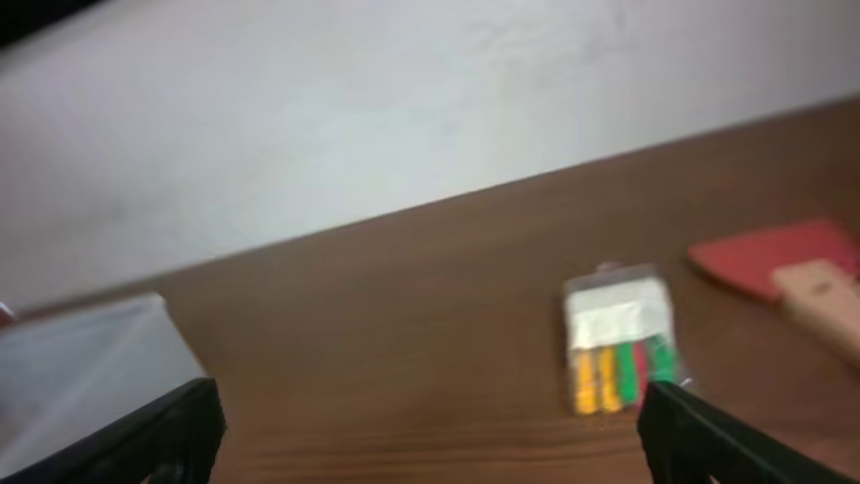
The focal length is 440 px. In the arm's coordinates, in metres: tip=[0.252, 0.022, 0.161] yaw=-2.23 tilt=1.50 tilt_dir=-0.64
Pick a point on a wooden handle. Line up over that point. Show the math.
Wooden handle: at (821, 297)
Going straight down, the gripper lands: below the image
Error right in the image ≈ 0.215 m
Error up in the image ≈ 0.154 m
Image right, in the arm's axes = (cos(yaw), sin(yaw)) = (cos(-2.23), sin(-2.23)) = (-0.612, -0.790)
Image up, in the arm's axes = (-sin(yaw), cos(yaw)) = (0.790, -0.612)
Move = error right × image right + error up × image up = 0.215 × (-0.612, -0.790) + 0.154 × (0.790, -0.612) = (-0.010, -0.264) m
New position = tip + move = (0.252, 0.022) + (-0.010, -0.264) = (0.242, -0.242) m
Distance to move = √((-0.010)² + (-0.264)²) = 0.264 m
Lined up to begin with (within 0.02 m)? 0.264 ≥ 0.02, so no
